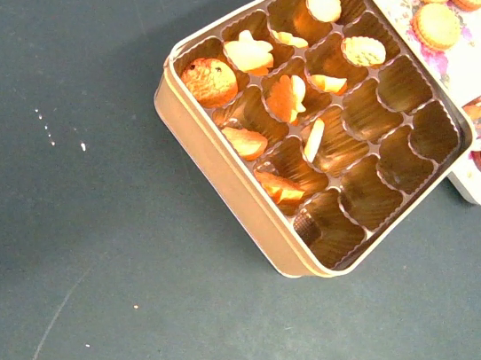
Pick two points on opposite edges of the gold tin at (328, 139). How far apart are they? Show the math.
True span ≈ 17.9 cm
Endpoints: (227, 15), (397, 224)
Apparent span = sqrt((397 - 227)^2 + (224 - 15)^2) = 269 px
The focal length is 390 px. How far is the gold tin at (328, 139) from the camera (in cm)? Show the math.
Distance = focal length * true span / apparent span = 390 * 17.9 / 269 = 26.0 cm
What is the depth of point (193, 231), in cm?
27.8
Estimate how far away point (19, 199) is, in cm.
25.4
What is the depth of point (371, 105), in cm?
29.1
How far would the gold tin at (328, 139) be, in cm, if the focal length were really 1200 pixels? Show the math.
Distance = focal length * true span / apparent span = 1200 * 17.9 / 269 = 79.9 cm
